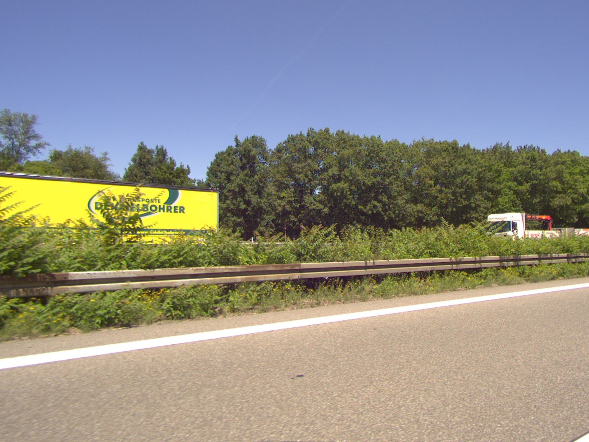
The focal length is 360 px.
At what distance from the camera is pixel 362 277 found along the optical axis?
826 centimetres

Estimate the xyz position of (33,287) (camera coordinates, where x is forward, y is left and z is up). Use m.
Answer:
(5.11, 3.68, -0.89)

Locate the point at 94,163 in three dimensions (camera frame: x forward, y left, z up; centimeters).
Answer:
(5525, 3042, 837)

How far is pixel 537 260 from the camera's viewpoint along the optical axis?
38.9ft

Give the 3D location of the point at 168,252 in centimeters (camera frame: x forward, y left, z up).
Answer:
(627, 219, -52)

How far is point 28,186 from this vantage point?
15.2 meters

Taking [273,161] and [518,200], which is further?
[518,200]

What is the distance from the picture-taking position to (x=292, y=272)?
23.6 ft

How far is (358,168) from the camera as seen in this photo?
56.8m

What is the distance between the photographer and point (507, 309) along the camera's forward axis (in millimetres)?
6455

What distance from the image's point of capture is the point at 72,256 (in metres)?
5.57

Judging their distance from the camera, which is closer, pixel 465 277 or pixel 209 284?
pixel 209 284

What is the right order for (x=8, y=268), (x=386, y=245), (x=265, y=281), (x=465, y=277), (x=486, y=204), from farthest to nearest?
(x=486, y=204) → (x=386, y=245) → (x=465, y=277) → (x=265, y=281) → (x=8, y=268)

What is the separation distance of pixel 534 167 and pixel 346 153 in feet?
122

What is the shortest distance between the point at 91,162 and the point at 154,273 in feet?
191

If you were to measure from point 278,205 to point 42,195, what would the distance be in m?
42.1

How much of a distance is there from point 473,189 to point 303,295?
60.6 m

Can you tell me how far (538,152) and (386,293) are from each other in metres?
79.5

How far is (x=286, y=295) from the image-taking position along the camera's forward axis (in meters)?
6.90

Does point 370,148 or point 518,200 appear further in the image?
point 518,200

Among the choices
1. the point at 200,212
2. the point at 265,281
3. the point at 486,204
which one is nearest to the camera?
the point at 265,281

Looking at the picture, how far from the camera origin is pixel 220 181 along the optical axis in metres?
56.2

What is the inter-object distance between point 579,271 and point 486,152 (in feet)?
186
